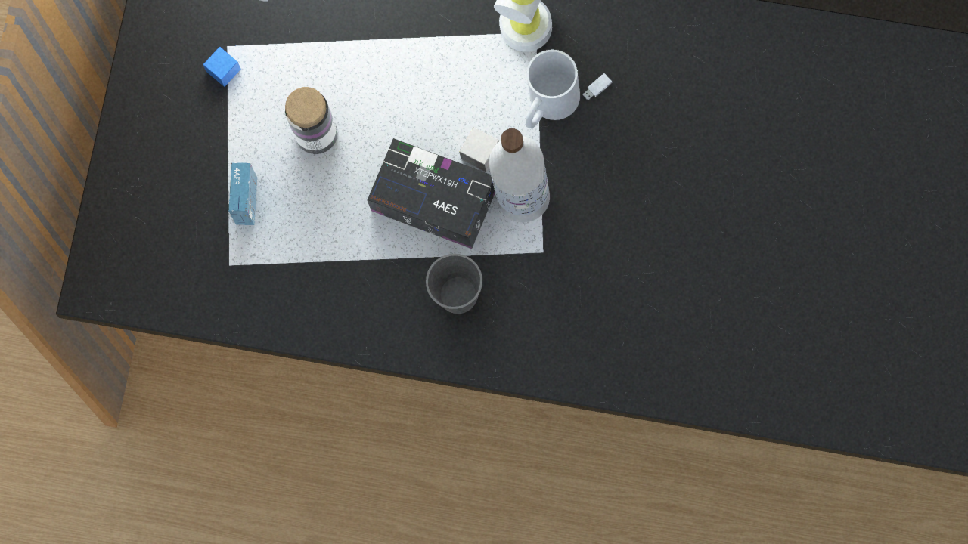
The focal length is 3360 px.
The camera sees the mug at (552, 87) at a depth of 15.9 ft.
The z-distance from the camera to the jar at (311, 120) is 15.5 ft.
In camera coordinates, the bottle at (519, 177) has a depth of 15.1 ft.
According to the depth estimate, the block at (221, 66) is 15.9 ft from the camera.
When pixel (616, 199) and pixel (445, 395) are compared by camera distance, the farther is pixel (445, 395).
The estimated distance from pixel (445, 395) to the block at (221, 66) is 3.2 ft.
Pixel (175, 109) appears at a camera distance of 16.0 ft.
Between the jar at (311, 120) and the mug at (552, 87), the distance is 1.2 ft.
